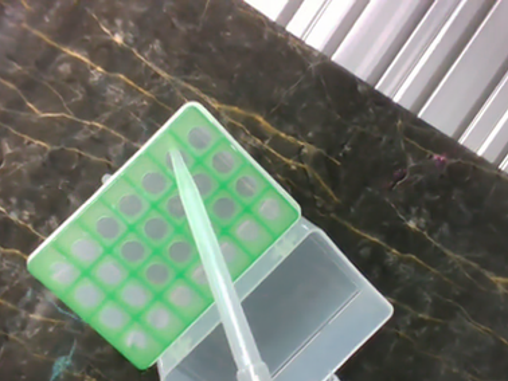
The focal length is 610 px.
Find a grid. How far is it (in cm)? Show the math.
Location: (114, 262)
Edges: (83, 318), (247, 154)
Apparent span = sqrt((247 - 83)**2 + (318 - 154)**2) = 232 px
Real span ~ 12.2 cm
Distance = focal length * real span / apparent span = 610 * 12.2 / 232 = 32.1 cm
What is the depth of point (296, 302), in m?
0.466
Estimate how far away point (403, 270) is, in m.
0.477
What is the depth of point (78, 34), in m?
0.427
